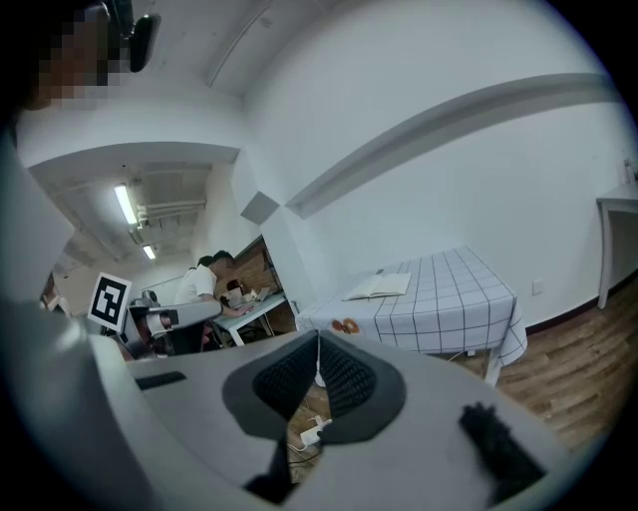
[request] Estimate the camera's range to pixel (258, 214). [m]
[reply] I'd say 1.270 m.
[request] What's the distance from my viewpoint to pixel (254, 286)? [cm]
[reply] Around 218.9 cm.
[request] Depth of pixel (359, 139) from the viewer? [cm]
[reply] It's roughly 71.1 cm from the lens.
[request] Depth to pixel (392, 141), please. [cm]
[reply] The depth is 73.1 cm.
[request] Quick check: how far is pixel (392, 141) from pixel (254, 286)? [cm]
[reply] Looks like 237.0 cm.
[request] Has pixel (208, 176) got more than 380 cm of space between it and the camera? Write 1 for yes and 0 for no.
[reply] 0
